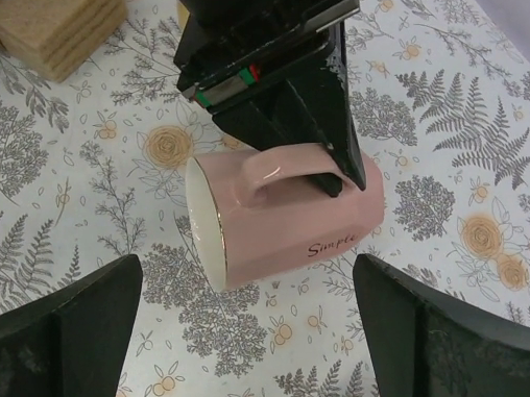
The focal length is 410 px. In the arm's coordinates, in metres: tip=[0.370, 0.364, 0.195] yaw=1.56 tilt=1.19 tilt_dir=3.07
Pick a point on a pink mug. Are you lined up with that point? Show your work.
Pink mug: pixel (262, 222)
Spot straight below the gripper: (216, 309)
Error right in the image ~ 0.016 m
Error up in the image ~ 0.033 m
Image right, in the arm's axes = (cos(yaw), sin(yaw)) = (cos(1.56), sin(1.56)) = (0.011, 1.000)
Image up, in the arm's axes = (-sin(yaw), cos(yaw)) = (-1.000, 0.011)
Move = error right * image right + error up * image up = 0.016 * (0.011, 1.000) + 0.033 * (-1.000, 0.011) = (-0.033, 0.016) m
Target = tip + move = (0.370, 0.364) + (-0.033, 0.016) = (0.337, 0.380) m
Length of the move = sqrt((-0.033)**2 + 0.016**2) = 0.037 m
Lined up (within 0.02 m)? 0.037 >= 0.02, so no
